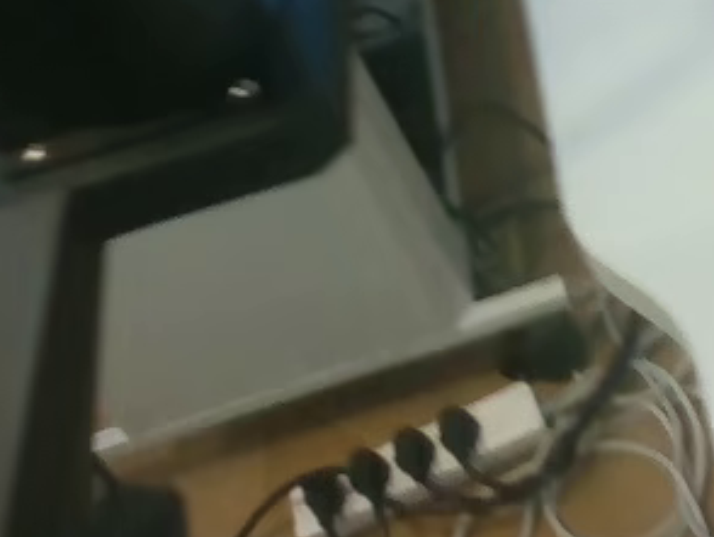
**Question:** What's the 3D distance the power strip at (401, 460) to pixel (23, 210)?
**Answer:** 71.8 centimeters

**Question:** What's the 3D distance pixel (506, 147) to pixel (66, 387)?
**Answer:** 99.5 centimeters

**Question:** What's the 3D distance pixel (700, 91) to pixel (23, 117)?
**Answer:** 19.5 centimeters

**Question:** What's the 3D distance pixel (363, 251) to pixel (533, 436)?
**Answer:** 19.0 centimeters

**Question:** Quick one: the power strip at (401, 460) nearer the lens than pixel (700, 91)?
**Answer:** Nope

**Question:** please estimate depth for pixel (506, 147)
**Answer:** 135.4 centimeters

